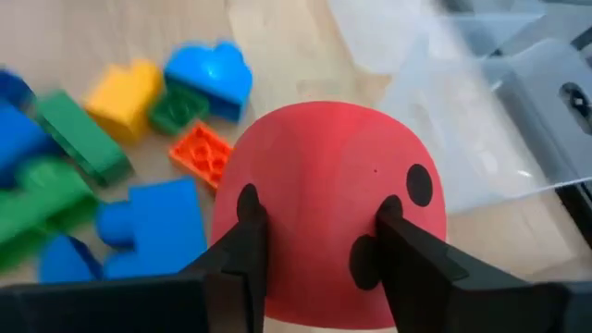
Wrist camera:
Work out how far the green brick @ column 87, row 143 is from the camera's viewpoint. In centimeters, please. Reply in plain English.
Its depth is about 18.0 centimeters.

how wide the green brick @ column 87, row 143 is, in centimeters? Reply in plain English.
Around 2.4 centimeters across.

